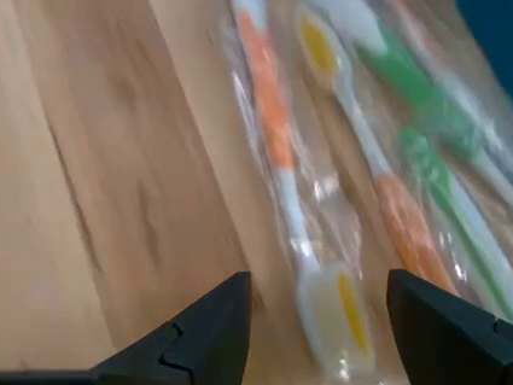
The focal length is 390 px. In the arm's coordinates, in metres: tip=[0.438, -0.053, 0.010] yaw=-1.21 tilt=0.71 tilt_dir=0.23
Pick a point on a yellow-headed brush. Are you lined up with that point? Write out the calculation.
Yellow-headed brush: pixel (344, 311)
Where the gripper would land if it went straight down: (319, 289)
Error right in the picture ≈ 0.007 m
Error up in the picture ≈ -0.006 m
Picture right, in the arm's axes = (cos(yaw), sin(yaw)) = (cos(-1.21), sin(-1.21)) = (0.353, -0.936)
Picture up, in the arm's axes = (-sin(yaw), cos(yaw)) = (0.936, 0.353)
Move = error right × picture right + error up × picture up = 0.007 × (0.353, -0.936) + (-0.006) × (0.936, 0.353) = (-0.003, -0.009) m
Goal = tip + move = (0.438, -0.053) + (-0.003, -0.009) = (0.435, -0.062) m
Length of the move = √((-0.003)² + (-0.009)²) = 0.009 m
Lined up (within 0.02 m)? 0.009 < 0.02, so yes
